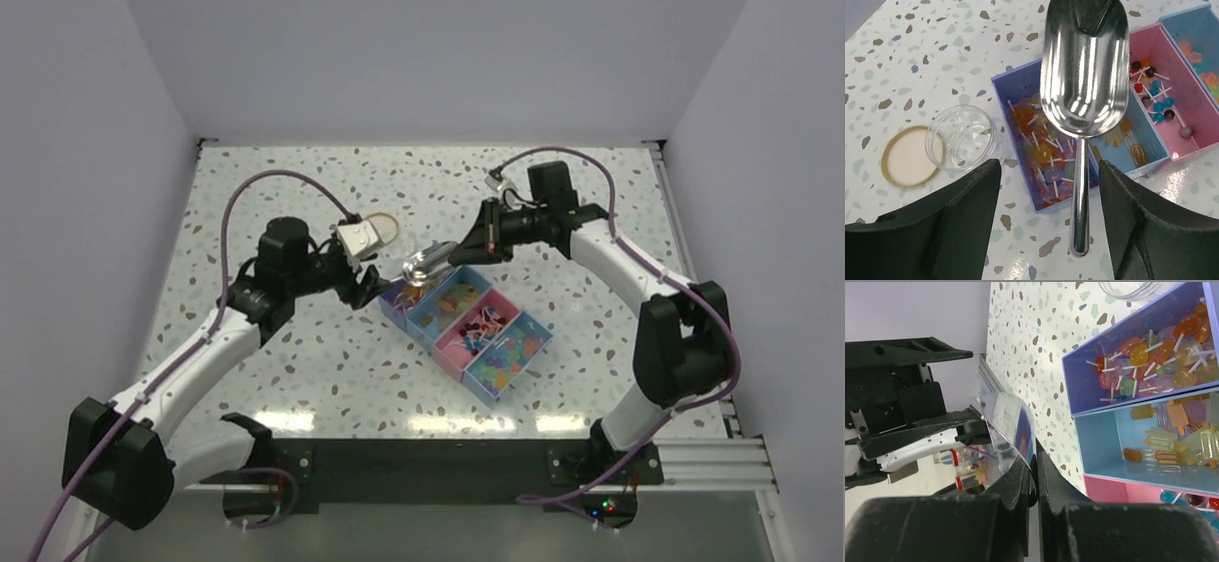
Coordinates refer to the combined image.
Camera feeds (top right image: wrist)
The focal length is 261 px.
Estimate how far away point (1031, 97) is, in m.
0.369
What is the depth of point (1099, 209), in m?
0.318
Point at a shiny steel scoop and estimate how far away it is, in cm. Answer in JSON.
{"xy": [1084, 73], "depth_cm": 17.3}
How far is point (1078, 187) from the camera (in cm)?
14.7
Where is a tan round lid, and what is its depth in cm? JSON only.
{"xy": [909, 155], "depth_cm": 35.8}
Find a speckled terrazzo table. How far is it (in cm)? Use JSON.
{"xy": [946, 40], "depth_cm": 43.8}
